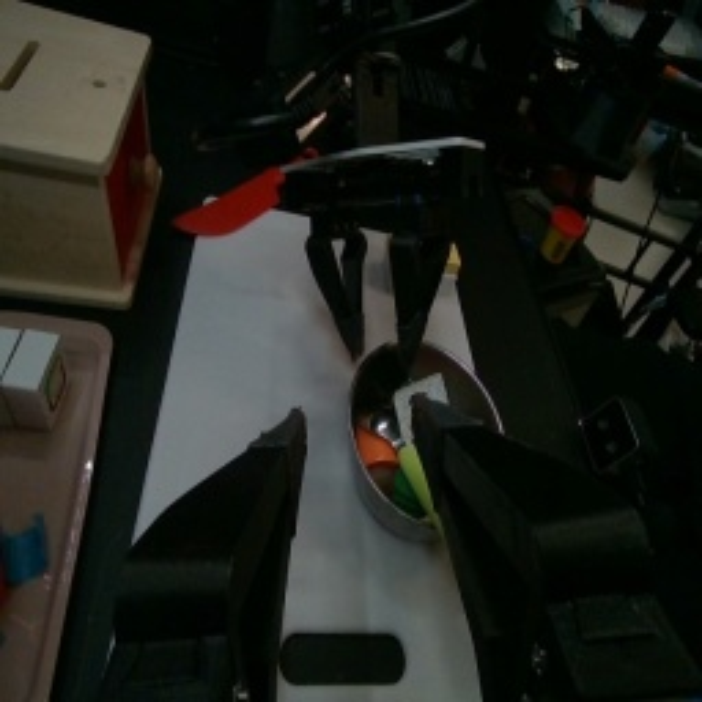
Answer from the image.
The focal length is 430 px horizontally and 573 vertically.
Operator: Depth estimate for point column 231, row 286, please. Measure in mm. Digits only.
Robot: 385
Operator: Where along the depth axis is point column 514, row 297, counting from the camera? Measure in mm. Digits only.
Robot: 473
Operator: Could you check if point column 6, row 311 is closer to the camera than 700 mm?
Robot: yes
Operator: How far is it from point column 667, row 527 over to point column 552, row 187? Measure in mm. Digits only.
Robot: 800
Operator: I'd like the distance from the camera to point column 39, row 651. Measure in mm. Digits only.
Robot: 228
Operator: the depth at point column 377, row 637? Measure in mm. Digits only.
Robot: 273
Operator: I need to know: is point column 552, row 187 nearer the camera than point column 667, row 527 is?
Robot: no
